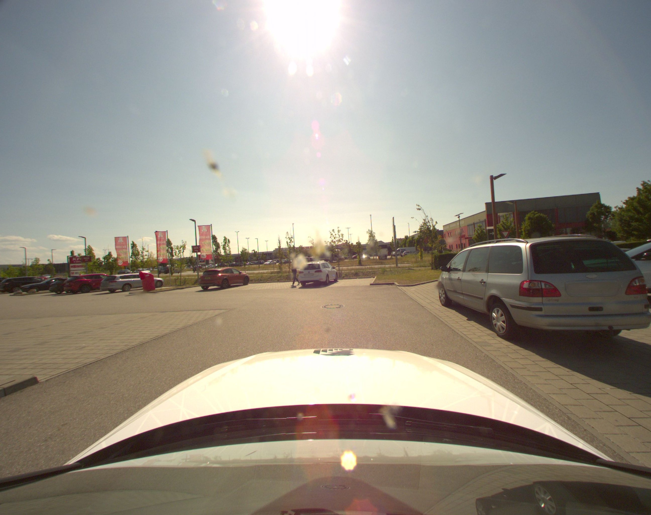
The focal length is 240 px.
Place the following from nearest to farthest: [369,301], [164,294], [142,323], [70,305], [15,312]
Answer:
[142,323] → [369,301] → [15,312] → [70,305] → [164,294]

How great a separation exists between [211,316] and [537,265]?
741 centimetres

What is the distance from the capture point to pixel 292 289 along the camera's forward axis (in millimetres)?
13425

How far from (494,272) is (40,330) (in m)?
11.3

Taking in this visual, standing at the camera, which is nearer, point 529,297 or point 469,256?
point 529,297

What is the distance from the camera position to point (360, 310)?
6.92 metres

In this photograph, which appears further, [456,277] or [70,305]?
[70,305]

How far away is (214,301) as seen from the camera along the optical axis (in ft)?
34.4

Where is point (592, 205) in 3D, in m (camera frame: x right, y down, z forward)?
(57.62, -11.00, 53.56)

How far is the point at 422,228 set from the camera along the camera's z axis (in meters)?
22.4

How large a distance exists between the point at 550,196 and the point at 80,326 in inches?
2969

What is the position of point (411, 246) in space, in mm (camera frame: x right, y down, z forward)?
(24727, -2932, 74426)

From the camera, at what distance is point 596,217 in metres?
47.3

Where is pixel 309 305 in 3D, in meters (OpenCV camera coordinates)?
(-0.69, 1.62, 8.10)

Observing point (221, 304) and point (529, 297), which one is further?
point (221, 304)

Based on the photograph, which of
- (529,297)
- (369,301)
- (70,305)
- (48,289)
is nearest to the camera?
(529,297)

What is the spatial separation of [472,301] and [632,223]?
26.9 m

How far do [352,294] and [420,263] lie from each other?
94.3 ft

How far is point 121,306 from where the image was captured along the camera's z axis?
10656 mm

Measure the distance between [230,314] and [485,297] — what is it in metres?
6.51

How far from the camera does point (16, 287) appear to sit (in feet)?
89.9

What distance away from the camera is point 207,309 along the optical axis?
8.31 metres

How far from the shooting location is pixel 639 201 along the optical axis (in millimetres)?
19914
